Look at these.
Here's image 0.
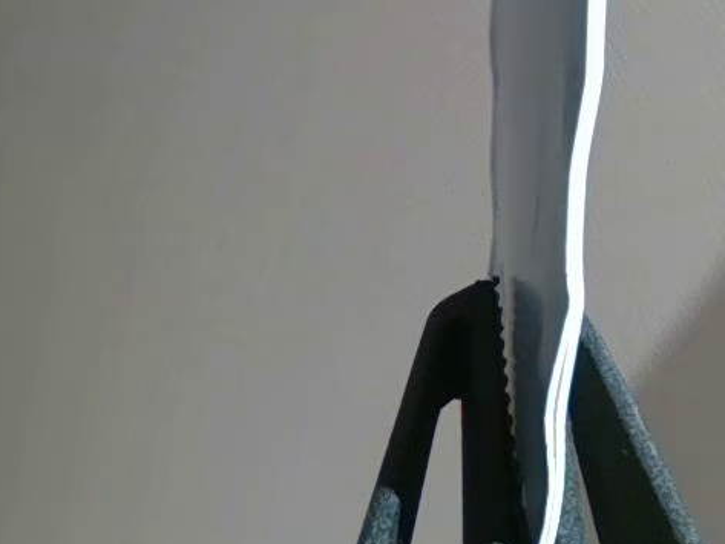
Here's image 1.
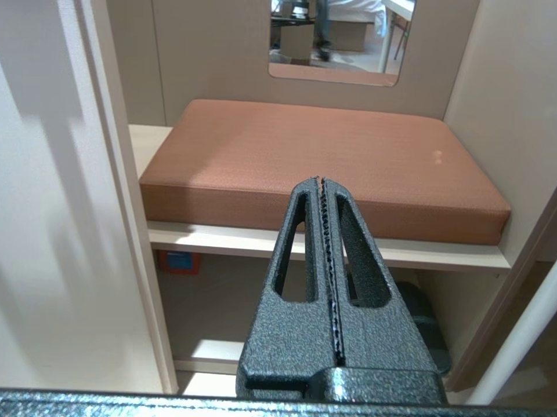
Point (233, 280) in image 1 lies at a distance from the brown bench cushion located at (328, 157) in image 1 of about 0.475 m.
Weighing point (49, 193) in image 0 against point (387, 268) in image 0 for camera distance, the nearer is point (387, 268) in image 0.
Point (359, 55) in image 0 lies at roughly 0.287 m from the camera.
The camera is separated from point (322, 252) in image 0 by 0.313 m.
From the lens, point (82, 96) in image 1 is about 0.429 m away.
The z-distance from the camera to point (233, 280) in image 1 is 1.049 m.
